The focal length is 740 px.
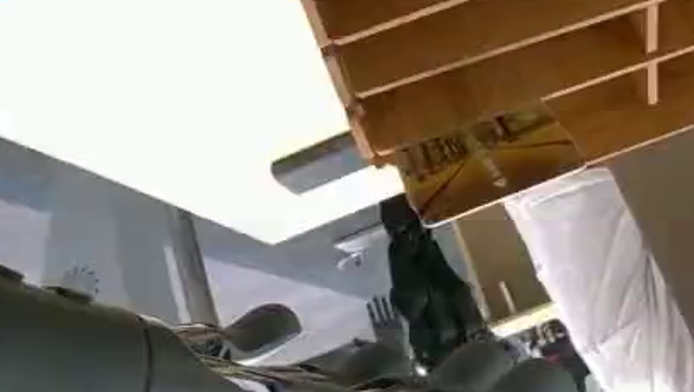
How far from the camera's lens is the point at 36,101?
0.380m

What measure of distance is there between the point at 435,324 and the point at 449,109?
1926 millimetres

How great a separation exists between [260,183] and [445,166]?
356mm

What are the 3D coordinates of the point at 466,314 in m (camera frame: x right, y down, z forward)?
(0.371, 0.366, 2.282)

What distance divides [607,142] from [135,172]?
0.329 m

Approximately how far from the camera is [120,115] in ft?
1.377

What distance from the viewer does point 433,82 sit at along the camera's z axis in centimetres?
25.2

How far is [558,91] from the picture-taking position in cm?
24.5

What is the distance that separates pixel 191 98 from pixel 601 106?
24.3 cm

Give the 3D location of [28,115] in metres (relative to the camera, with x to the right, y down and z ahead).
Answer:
(-0.165, -0.042, 0.389)

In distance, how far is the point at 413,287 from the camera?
2.175 metres

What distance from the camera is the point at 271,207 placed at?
0.643 meters

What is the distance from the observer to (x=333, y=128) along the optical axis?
0.526 metres

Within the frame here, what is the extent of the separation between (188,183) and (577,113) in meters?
0.335

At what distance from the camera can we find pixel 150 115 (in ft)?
1.415

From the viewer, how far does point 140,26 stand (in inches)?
13.79

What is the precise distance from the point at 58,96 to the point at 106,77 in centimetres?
2.6

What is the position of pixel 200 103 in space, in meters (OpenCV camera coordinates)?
(-0.085, -0.055, 0.435)
